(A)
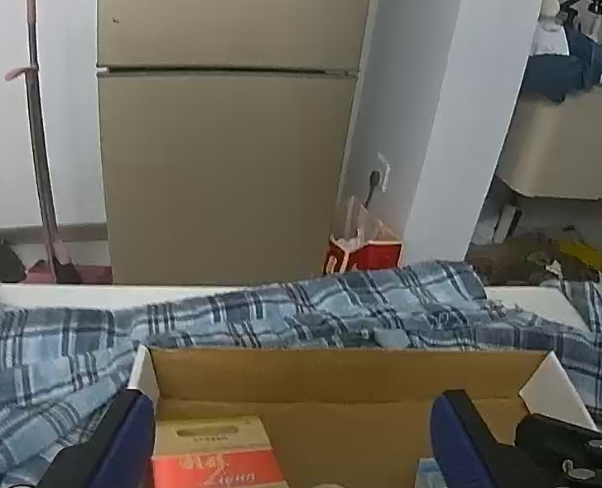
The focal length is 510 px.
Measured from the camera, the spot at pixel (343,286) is fifteen inches away.
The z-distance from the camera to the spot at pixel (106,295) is thirteen inches.
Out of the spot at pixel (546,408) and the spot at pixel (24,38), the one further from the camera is the spot at pixel (24,38).
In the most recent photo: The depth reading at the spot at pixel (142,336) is twelve inches.
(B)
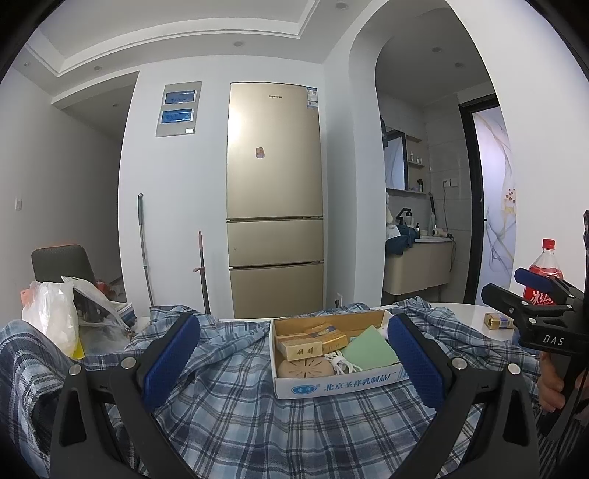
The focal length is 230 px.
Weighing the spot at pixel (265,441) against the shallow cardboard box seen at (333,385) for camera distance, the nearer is the spot at pixel (265,441).
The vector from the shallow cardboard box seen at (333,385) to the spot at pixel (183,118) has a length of seventy-five inches.
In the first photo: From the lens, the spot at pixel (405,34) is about fifty-two inches away.
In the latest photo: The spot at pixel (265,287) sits forty-eight inches from the camera.
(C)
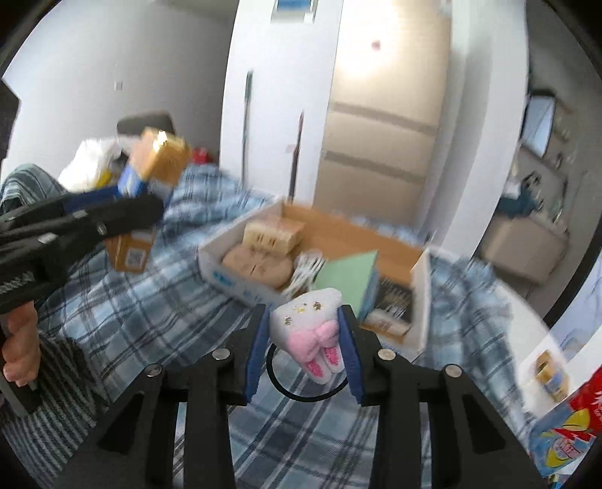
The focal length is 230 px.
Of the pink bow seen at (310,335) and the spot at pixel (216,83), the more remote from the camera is the spot at pixel (216,83).
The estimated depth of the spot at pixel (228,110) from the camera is sixty inches.
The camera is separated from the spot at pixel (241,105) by fifty-eight inches.
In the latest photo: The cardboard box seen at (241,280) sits eight inches from the camera.
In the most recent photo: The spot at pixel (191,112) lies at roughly ninety-nine inches from the camera.
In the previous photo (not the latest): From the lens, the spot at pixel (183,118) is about fifty-five inches away.
